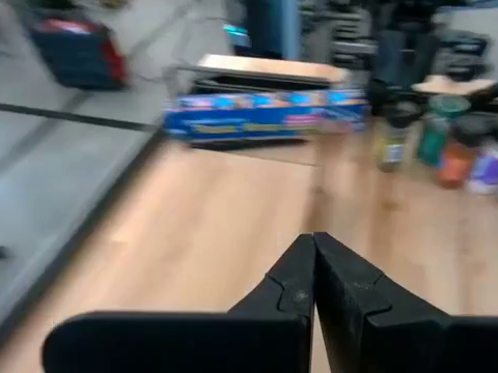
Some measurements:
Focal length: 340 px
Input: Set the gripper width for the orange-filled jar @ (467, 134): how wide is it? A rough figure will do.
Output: about 4 centimetres
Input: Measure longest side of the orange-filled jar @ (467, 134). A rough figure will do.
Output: about 10 centimetres
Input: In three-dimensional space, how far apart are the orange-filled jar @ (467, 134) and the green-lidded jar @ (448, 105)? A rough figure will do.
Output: about 6 centimetres
